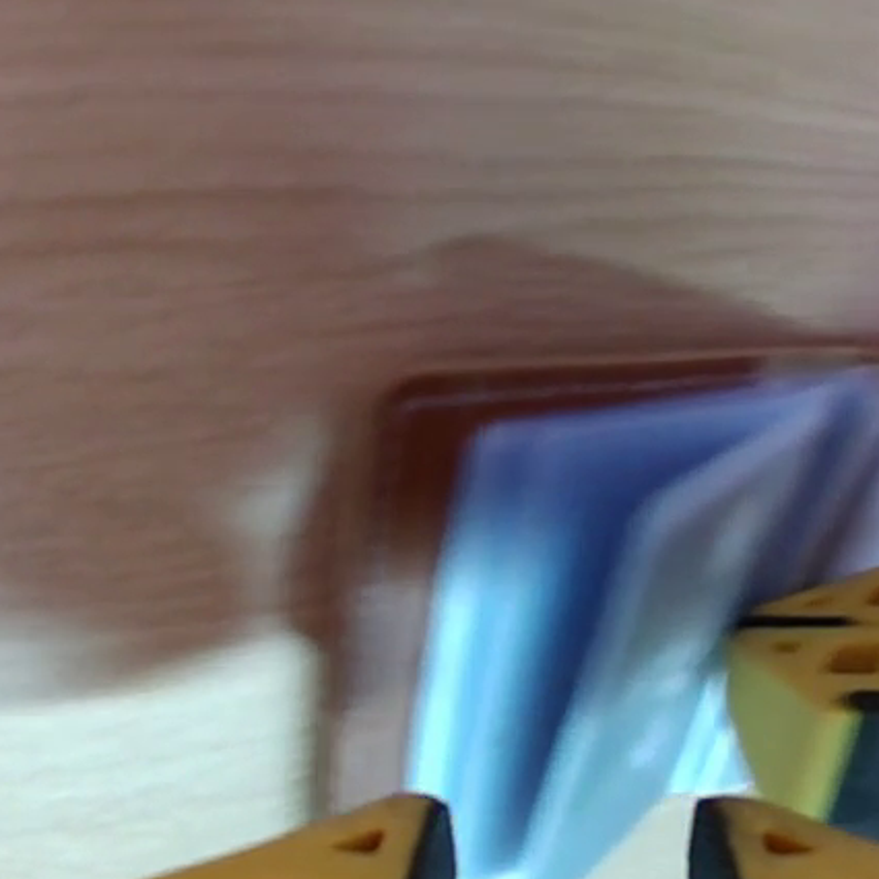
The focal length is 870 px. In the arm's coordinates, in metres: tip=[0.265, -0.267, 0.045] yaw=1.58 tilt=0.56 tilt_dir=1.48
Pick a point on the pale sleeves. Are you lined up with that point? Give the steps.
Pale sleeves: pixel (632, 624)
Where the gripper would land: (448, 661)
Error right in the image ≈ 0.023 m
Error up in the image ≈ 0.003 m
Image right, in the arm's axes = (cos(yaw), sin(yaw)) = (cos(1.58), sin(1.58)) = (-0.009, 1.000)
Image up, in the arm's axes = (-sin(yaw), cos(yaw)) = (-1.000, -0.009)
Move = error right × image right + error up × image up = 0.023 × (-0.009, 1.000) + 0.003 × (-1.000, -0.009) = (-0.003, 0.023) m
Goal = tip + move = (0.265, -0.267) + (-0.003, 0.023) = (0.262, -0.244) m
Distance to move = √((-0.003)² + 0.023²) = 0.023 m
Lined up (within 0.02 m)? 0.023 ≥ 0.02, so no
